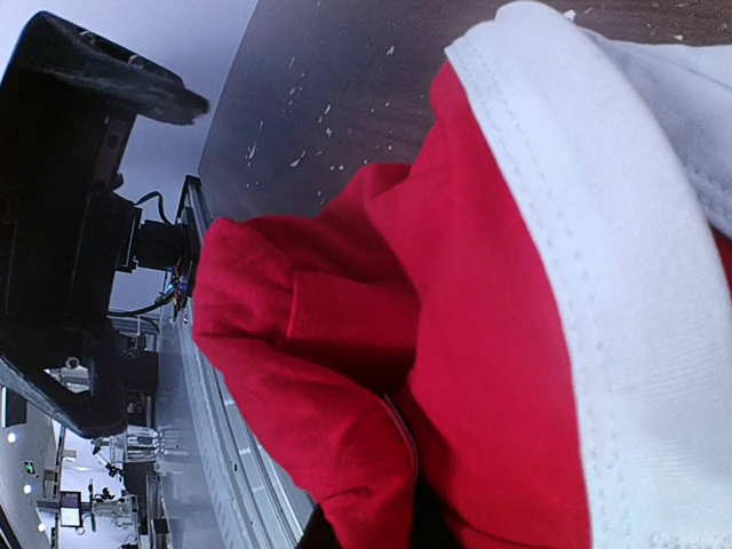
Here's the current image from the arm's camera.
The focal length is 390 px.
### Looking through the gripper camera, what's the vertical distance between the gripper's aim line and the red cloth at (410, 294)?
Up by 5.1 centimetres.

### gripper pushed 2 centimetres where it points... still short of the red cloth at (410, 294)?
No.

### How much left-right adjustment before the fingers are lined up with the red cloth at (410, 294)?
Right by 0.6 centimetres.

